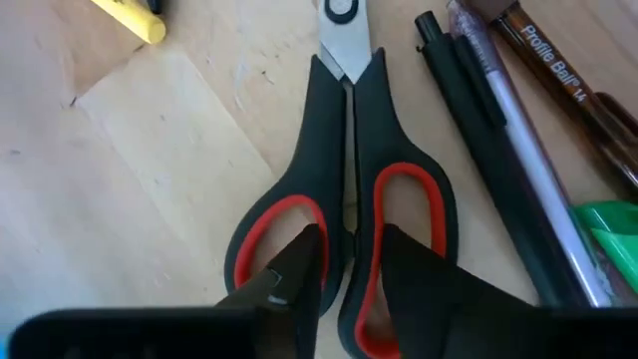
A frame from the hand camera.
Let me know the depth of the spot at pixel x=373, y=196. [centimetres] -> 10.0 centimetres
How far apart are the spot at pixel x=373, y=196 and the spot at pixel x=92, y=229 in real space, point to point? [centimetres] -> 9.8 centimetres
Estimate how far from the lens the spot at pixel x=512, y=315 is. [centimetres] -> 4.3 centimetres
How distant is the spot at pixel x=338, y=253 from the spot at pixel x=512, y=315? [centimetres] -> 6.1 centimetres
